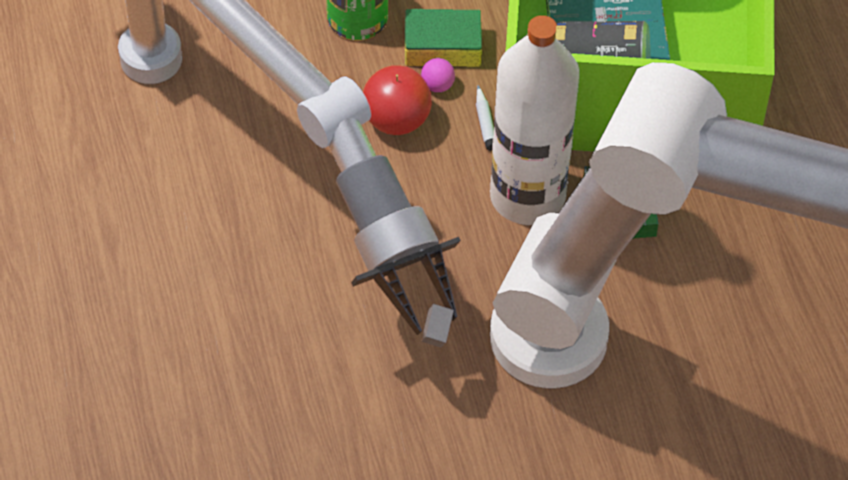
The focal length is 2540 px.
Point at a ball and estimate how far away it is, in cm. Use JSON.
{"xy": [438, 75], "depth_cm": 299.5}
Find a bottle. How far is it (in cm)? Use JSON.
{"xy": [533, 125], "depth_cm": 276.1}
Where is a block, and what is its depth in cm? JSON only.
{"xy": [437, 325], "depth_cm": 273.6}
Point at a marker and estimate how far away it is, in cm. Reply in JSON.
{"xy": [485, 120], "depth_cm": 298.7}
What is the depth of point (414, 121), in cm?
294.8
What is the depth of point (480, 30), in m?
3.03
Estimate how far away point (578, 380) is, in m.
2.80
